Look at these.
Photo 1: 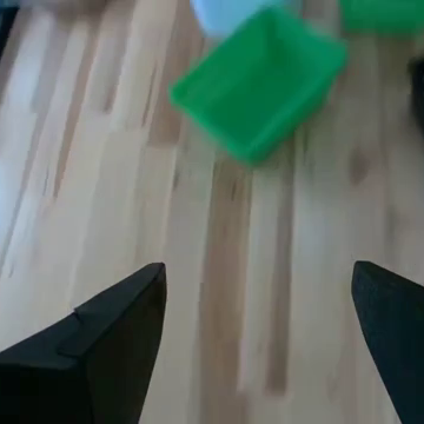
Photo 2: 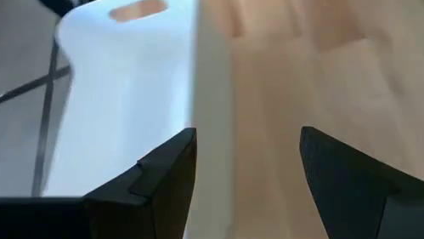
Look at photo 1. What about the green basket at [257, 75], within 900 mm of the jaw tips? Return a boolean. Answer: True
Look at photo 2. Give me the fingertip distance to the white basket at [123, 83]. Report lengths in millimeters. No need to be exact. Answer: 224 mm in a straight line.
